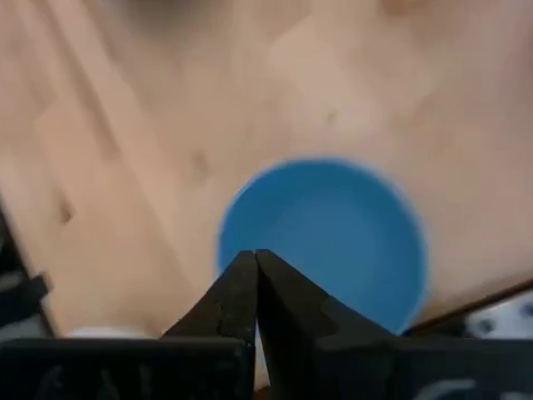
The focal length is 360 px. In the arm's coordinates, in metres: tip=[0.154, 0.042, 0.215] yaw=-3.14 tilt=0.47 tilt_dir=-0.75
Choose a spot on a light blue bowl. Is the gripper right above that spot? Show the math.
Light blue bowl: at (318, 211)
Going straight down, the gripper lands at: (315, 213)
Error right in the picture ≈ 0.002 m
Error up in the picture ≈ 0.001 m
Picture right, in the arm's axes = (cos(yaw), sin(yaw)) = (cos(-3.14), sin(-3.14)) = (-1.000, -0.002)
Picture up, in the arm's axes = (-sin(yaw), cos(yaw)) = (0.002, -1.000)
Move = error right × picture right + error up × picture up = 0.002 × (-1.000, -0.002) + 0.001 × (0.002, -1.000) = (-0.002, -0.001) m
Goal = tip + move = (0.154, 0.042) + (-0.002, -0.001) = (0.152, 0.041) m
Length of the move = √((-0.002)² + (-0.001)²) = 0.002 m
Lined up (within 0.02 m)? 0.002 < 0.02, so yes
